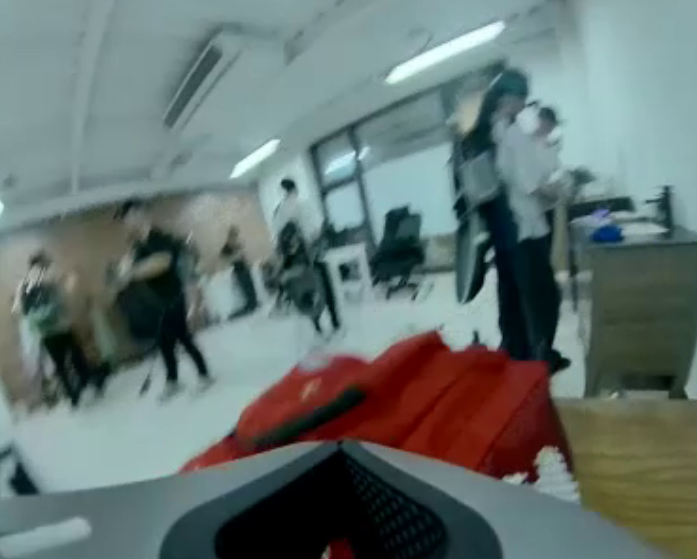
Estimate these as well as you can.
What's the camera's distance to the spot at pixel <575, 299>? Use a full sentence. From the viewpoint of this photo, the spot at pixel <575, 299> is 1.86 meters away.
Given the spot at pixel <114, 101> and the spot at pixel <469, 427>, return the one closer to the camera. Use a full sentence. Weighing the spot at pixel <114, 101> against the spot at pixel <469, 427> for camera distance, the nearer is the spot at pixel <469, 427>.
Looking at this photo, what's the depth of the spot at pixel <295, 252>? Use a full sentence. The camera sees the spot at pixel <295, 252> at a depth of 2.25 meters.
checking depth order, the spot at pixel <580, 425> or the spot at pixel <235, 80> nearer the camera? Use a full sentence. When the spot at pixel <580, 425> and the spot at pixel <235, 80> are compared by distance to the camera, the closer is the spot at pixel <580, 425>.
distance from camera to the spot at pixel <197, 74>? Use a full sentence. Relative to the camera, the spot at pixel <197, 74> sits at a depth of 2.11 meters.
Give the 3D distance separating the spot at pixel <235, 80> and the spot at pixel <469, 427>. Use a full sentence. The Euclidean distance from the spot at pixel <235, 80> to the spot at pixel <469, 427> measures 3.28 meters.
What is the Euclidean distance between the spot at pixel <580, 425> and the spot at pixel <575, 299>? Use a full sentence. From the spot at pixel <580, 425> to the spot at pixel <575, 299> it is 2.21 meters.
